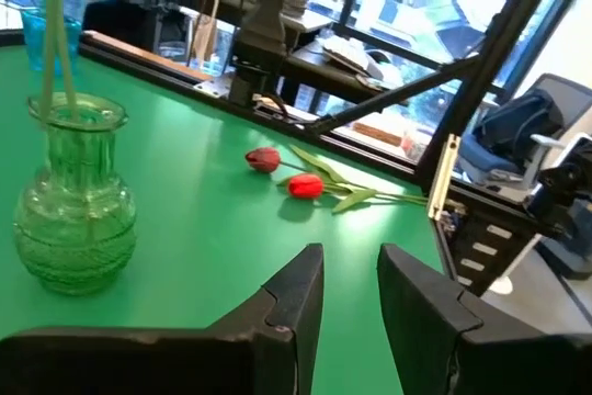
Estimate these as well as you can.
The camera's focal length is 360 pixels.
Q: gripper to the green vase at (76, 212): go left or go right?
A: left
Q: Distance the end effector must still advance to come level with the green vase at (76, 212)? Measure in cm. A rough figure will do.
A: 11 cm
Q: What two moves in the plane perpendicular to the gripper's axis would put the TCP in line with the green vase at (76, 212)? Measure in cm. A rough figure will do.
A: left 16 cm, then down 3 cm
